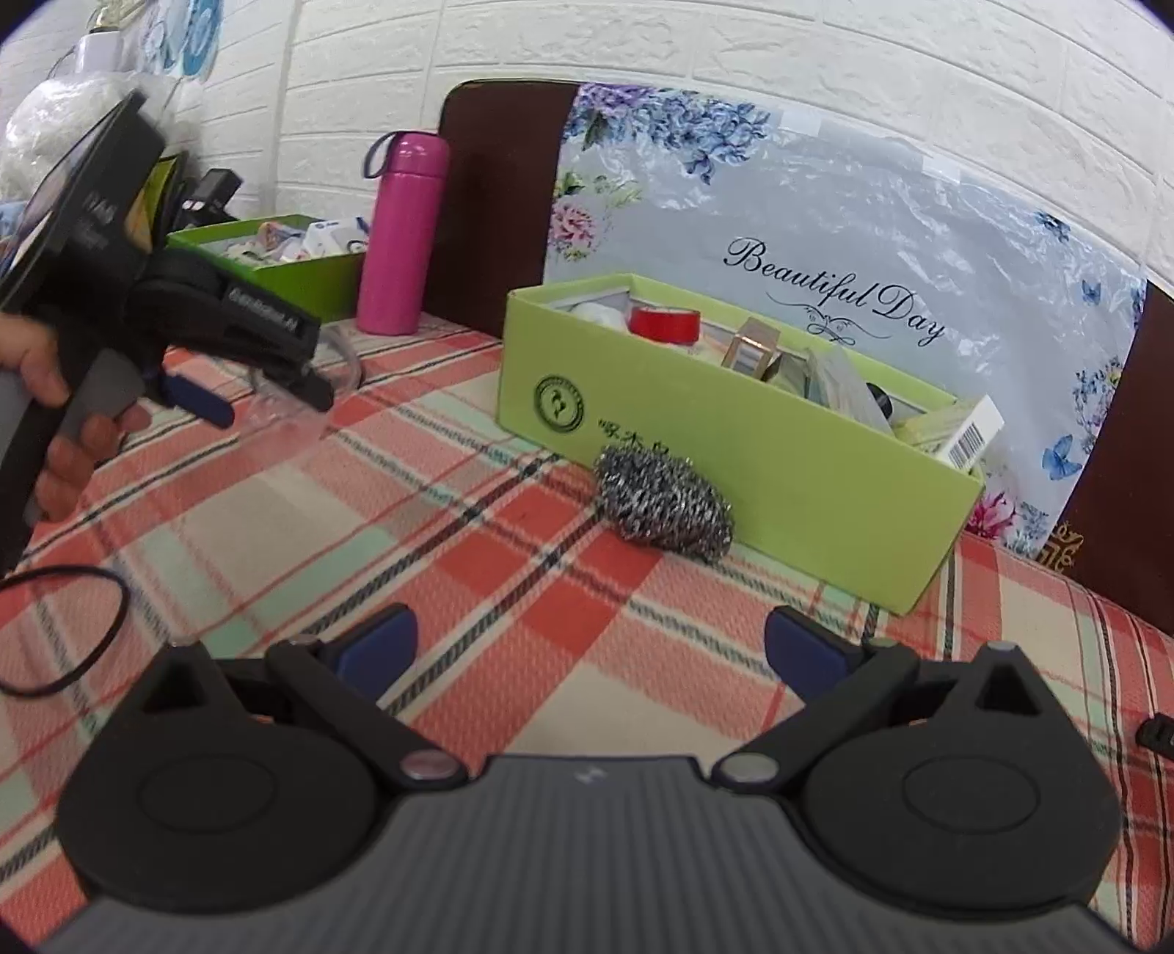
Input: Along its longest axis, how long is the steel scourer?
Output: 0.074 m
